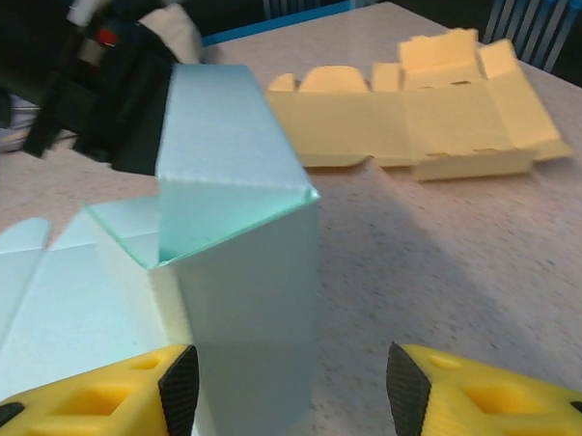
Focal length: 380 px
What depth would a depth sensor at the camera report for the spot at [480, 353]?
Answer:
It's 25.4 centimeters away.
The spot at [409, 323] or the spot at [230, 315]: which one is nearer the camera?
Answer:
Pretty sure it's the spot at [230, 315].
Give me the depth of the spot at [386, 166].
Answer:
38.9 centimeters.
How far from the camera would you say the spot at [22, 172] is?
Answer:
Depth: 44.1 centimeters.
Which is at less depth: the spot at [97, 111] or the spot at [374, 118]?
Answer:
The spot at [97, 111] is the nearer one.
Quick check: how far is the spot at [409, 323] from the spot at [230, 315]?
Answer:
The distance is about 20.5 centimeters.
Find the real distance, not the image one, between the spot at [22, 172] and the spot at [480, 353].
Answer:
I'd say 50.6 centimeters.
